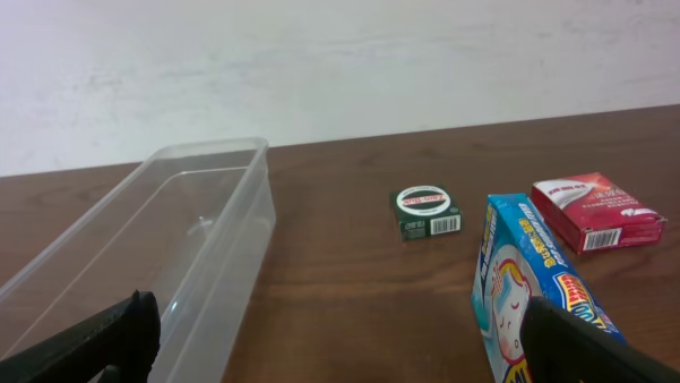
Depth check: which is nearer the camera, the blue box at (524, 288) or the red box at (597, 210)?
[a] the red box
[b] the blue box

[b] the blue box

does the point at (594, 373) sit closer to the lens than the green tin at (425, 210) does
[a] Yes
[b] No

[a] Yes

How far back from the lens is the point at (255, 128)?
[a] 38 cm
[b] 24 cm
[c] 61 cm

[c] 61 cm

